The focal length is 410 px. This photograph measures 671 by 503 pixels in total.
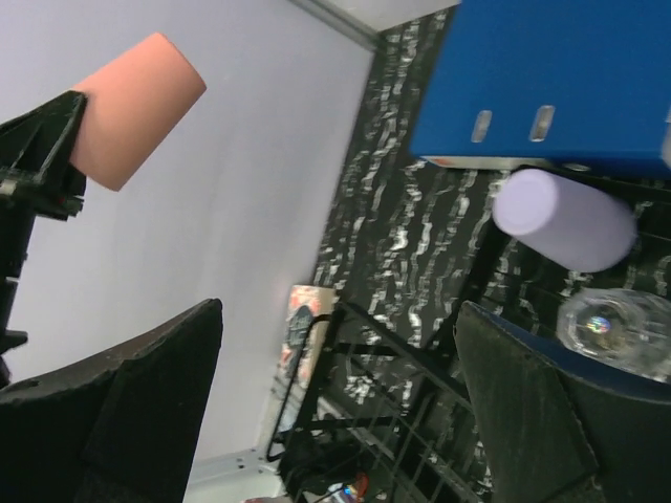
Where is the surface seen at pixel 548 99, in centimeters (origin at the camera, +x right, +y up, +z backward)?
(22.9, 17.2, -44.5)

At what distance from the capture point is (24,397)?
0.211ft

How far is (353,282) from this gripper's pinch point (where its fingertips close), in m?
0.63

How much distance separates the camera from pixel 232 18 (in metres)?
0.72

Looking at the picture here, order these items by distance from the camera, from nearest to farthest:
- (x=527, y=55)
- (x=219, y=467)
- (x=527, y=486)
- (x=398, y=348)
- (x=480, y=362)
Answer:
(x=527, y=486)
(x=480, y=362)
(x=398, y=348)
(x=527, y=55)
(x=219, y=467)

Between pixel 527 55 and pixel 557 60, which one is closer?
pixel 557 60

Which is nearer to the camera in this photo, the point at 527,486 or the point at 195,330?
the point at 527,486

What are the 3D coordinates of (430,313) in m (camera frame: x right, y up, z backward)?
(0.137, -0.087, -0.618)

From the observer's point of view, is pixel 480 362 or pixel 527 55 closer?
pixel 480 362

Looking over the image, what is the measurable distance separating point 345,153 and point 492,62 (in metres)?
0.41

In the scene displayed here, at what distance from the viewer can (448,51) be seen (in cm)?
58.5

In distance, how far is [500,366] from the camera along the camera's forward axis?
0.11m

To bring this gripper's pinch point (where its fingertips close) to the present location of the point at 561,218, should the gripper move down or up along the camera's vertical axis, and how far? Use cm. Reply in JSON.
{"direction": "up", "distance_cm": 5.1}

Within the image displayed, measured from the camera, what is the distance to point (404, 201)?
0.71 meters

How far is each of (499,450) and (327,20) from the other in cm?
87.2

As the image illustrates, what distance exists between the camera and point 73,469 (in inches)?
2.69

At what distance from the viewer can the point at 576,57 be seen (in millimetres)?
432

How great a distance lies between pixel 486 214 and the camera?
57.0cm

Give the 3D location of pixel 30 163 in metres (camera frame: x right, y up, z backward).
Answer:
(-0.233, 0.070, -0.307)

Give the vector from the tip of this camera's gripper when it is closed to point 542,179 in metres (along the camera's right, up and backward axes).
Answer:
(0.175, 0.085, -0.199)

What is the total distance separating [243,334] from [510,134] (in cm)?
64.2

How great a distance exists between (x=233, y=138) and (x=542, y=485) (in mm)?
773

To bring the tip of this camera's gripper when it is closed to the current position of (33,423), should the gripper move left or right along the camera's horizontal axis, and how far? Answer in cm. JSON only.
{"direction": "left", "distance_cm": 4.3}

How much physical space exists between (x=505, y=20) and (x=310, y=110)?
41.9cm

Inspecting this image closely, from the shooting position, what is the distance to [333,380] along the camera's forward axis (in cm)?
77.1

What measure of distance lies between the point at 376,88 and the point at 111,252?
0.59 m

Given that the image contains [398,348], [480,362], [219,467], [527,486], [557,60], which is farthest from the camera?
[219,467]
